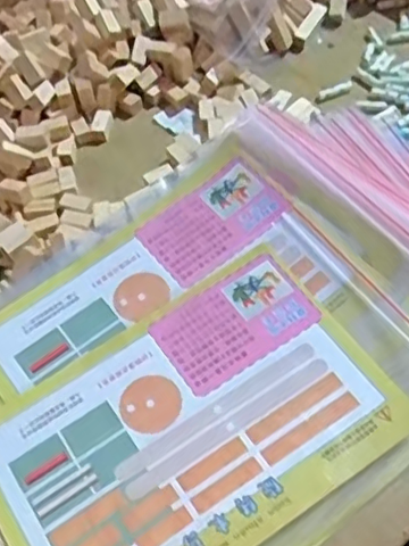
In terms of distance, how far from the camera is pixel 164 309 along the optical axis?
389mm

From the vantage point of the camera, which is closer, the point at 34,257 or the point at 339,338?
the point at 339,338

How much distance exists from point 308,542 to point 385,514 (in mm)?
42

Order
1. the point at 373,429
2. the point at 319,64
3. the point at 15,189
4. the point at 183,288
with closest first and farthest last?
the point at 373,429, the point at 183,288, the point at 15,189, the point at 319,64

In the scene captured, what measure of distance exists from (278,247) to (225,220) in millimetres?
40

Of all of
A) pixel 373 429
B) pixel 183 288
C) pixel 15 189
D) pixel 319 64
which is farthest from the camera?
pixel 319 64

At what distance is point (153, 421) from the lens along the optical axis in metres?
0.351

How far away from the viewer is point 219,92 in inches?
19.22

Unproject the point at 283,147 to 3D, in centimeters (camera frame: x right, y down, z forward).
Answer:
(5.1, -8.0, 42.8)

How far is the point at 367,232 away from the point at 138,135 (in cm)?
19.0

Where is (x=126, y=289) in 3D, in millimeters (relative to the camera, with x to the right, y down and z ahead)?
(-47, 10, 400)

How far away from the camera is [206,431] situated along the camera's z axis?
0.343m

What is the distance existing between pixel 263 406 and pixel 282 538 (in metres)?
0.069

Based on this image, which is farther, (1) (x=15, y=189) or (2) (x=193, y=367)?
(1) (x=15, y=189)

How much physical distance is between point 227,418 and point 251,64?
27.6 cm

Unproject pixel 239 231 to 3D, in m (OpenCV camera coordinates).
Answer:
(0.022, -0.026, 0.412)

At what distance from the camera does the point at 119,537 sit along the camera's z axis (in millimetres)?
319

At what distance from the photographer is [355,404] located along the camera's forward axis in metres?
0.346

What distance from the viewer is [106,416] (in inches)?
14.03

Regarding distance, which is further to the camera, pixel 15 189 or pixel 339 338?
pixel 15 189

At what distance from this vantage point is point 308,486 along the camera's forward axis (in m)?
0.323

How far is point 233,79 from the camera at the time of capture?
19.21 inches

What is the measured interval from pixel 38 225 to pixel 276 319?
0.170m
